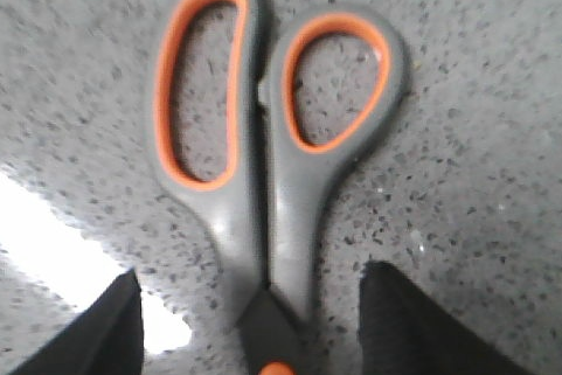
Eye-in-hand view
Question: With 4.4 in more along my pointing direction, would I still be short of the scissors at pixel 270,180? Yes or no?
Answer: No.

